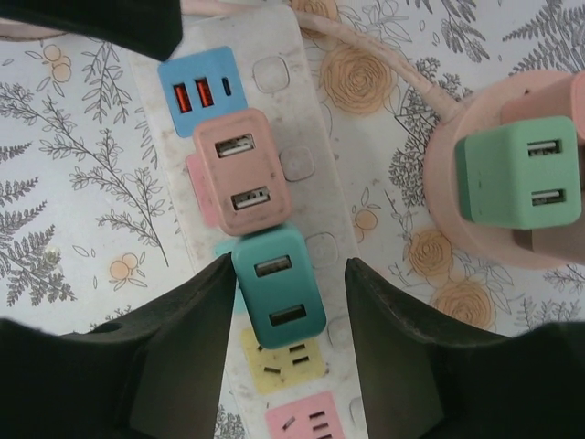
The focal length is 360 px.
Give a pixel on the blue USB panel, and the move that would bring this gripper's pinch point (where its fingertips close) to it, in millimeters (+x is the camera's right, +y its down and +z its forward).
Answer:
[202,90], offset (-40, -77, 13)

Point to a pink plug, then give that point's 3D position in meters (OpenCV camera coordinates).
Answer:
(239, 170), at (-0.018, -0.016, 0.119)

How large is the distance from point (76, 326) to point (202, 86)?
14.2 centimetres

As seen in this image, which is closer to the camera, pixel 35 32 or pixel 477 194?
pixel 477 194

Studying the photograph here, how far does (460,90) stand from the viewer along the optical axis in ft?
0.664

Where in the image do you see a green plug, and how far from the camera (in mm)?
(516,175), 130 mm

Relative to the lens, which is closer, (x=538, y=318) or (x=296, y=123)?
(x=296, y=123)

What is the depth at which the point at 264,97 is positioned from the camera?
0.534 ft

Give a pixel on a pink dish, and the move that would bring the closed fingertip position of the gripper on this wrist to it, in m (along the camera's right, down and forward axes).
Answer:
(475, 238), offset (0.092, -0.009, 0.028)

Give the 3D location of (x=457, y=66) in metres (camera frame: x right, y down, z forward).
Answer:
(0.092, -0.086, 0.201)

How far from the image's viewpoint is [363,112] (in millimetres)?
198

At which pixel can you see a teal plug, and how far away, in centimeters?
(276, 288), 12.3 centimeters

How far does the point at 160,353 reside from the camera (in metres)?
0.066

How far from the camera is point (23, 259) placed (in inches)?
7.32

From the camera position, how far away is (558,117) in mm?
129

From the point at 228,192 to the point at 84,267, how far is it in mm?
119

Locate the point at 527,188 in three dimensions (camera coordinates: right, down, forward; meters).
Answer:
(0.085, -0.011, 0.130)

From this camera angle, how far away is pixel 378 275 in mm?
118

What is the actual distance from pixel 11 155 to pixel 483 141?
0.739 ft

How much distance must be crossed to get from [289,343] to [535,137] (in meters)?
0.115

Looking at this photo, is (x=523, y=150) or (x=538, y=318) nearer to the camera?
(x=523, y=150)

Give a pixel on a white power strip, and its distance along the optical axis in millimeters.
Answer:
[310,137], 166 millimeters

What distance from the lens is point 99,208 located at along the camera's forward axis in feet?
0.616
